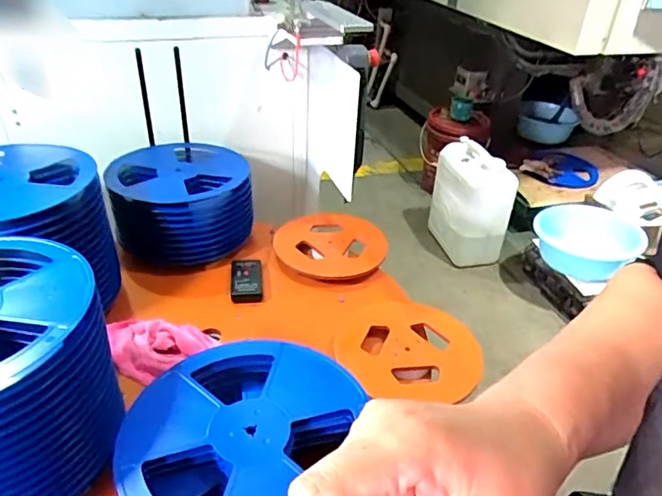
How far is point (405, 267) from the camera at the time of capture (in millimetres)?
1908

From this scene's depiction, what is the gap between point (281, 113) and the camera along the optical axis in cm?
150.7

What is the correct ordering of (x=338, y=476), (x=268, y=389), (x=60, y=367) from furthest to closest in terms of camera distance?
1. (x=268, y=389)
2. (x=60, y=367)
3. (x=338, y=476)

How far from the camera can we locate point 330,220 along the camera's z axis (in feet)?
4.354

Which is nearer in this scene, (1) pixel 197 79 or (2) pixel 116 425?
(2) pixel 116 425

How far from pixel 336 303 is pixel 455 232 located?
2.916 ft

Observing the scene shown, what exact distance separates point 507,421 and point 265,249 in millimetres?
1053

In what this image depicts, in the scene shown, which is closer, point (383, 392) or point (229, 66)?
point (383, 392)

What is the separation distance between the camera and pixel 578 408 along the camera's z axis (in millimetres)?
242

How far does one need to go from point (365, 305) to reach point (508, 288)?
0.986m

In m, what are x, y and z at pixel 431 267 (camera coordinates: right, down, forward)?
(0.368, 0.071, 1.965)

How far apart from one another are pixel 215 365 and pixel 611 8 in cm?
157.9

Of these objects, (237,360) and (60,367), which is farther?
(237,360)

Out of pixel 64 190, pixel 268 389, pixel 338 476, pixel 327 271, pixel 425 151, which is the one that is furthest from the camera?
pixel 425 151

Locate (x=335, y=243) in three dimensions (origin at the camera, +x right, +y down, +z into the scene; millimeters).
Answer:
(12, -10, 1267)

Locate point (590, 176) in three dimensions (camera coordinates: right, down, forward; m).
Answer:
(1.078, -0.295, 2.218)

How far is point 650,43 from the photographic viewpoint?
1.706 m

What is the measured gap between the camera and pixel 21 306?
2.167 ft

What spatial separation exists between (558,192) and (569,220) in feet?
0.980

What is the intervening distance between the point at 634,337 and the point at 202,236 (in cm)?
98.3

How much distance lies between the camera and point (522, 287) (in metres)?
1.926

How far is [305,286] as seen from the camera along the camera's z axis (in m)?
1.172

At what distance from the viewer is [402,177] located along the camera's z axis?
2517mm
